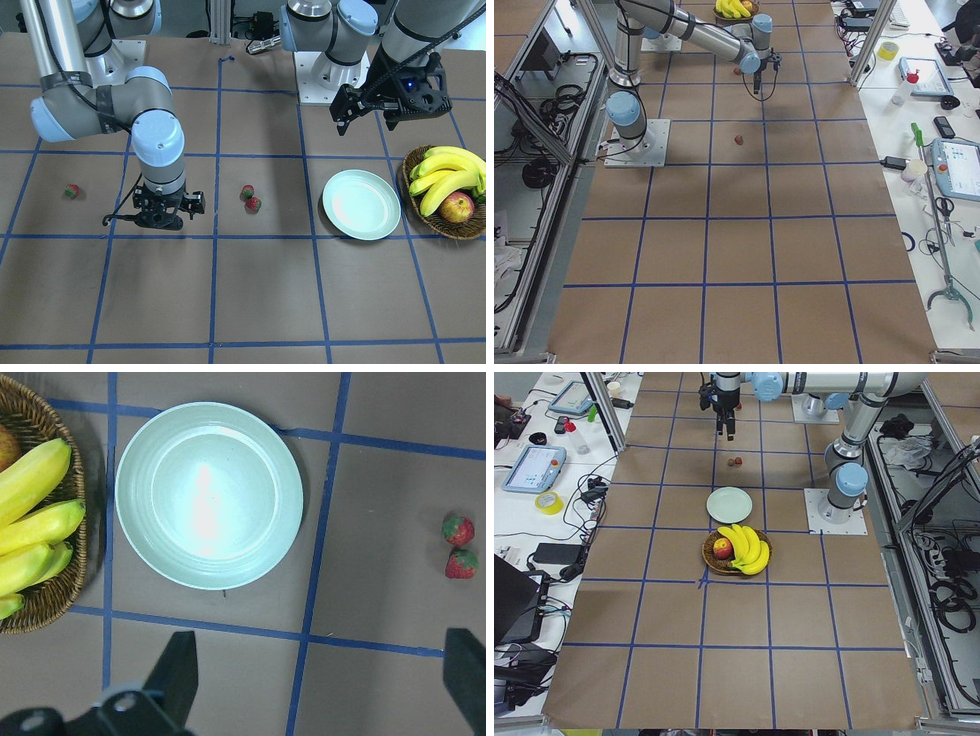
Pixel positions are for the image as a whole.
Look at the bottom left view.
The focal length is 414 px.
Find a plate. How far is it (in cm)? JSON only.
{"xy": [209, 495], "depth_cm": 44.7}
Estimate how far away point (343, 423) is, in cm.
43.2
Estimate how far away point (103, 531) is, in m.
0.47
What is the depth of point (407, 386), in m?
0.42
